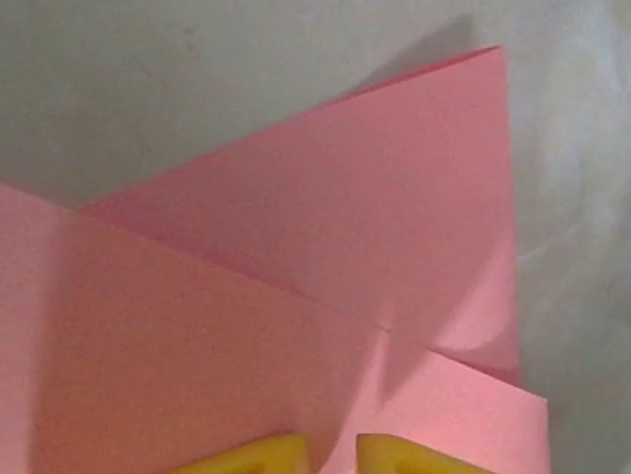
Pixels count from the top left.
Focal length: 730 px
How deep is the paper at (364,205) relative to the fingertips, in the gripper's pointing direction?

0.01 meters from the fingertips.

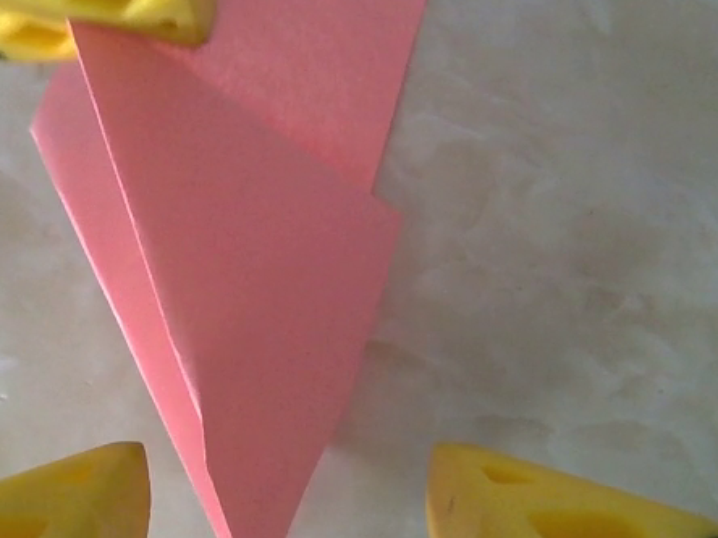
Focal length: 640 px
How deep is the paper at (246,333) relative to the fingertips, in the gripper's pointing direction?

0.05 meters from the fingertips.

